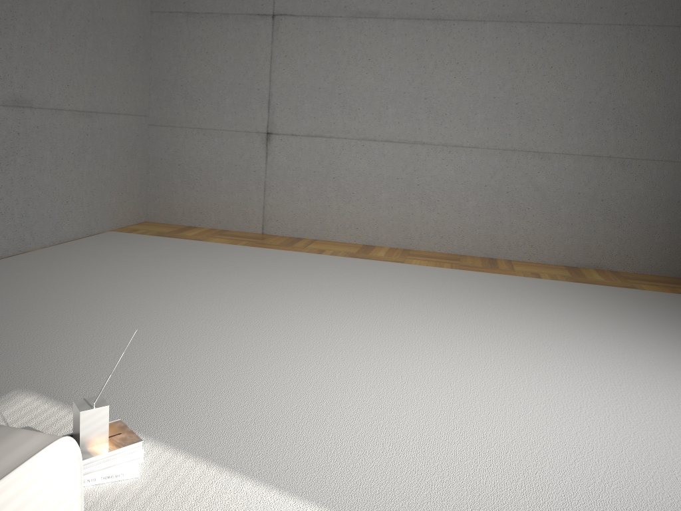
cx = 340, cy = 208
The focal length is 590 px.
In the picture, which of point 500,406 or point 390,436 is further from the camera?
point 500,406

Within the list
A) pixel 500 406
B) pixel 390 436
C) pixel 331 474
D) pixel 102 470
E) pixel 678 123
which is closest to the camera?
pixel 102 470

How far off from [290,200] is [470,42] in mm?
2429

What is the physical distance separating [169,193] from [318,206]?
1.72m

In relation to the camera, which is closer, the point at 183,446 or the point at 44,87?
the point at 183,446

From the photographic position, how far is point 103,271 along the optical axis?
175 inches

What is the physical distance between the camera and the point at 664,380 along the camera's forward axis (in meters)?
3.03

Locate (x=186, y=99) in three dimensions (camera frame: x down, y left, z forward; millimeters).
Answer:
(-1189, 1680, 6416)

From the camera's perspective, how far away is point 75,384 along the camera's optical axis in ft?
8.35

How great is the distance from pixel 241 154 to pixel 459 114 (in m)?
2.34

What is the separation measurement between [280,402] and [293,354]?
21.8 inches

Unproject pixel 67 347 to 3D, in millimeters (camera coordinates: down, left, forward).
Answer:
(696, 1366, 2942)

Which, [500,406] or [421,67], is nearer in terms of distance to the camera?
[500,406]

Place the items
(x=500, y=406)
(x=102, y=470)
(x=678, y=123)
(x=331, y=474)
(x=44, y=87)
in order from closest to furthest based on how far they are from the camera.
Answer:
(x=102, y=470) < (x=331, y=474) < (x=500, y=406) < (x=44, y=87) < (x=678, y=123)

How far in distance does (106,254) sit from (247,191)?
1813mm

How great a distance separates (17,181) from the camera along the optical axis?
4708mm

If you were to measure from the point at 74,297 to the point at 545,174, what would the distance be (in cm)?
429

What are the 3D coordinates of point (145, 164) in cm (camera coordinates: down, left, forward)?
(-50, 218, 657)

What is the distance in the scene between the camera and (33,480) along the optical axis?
1085 millimetres

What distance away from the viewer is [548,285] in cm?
492

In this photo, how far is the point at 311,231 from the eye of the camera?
20.6ft

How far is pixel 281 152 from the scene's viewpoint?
246 inches

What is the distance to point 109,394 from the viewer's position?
2475 millimetres
